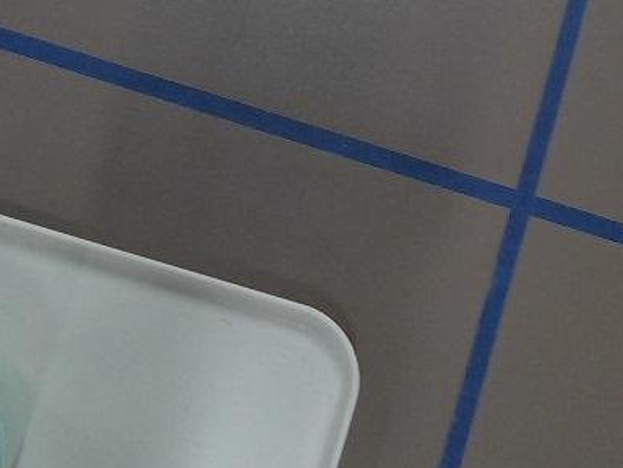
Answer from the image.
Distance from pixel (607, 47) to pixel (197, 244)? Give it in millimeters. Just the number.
230

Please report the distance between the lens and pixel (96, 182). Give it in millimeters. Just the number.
343

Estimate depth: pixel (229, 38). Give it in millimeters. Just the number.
358

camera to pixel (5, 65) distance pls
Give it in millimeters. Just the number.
340

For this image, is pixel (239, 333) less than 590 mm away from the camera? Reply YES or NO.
YES

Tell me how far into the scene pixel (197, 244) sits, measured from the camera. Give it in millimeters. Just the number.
349

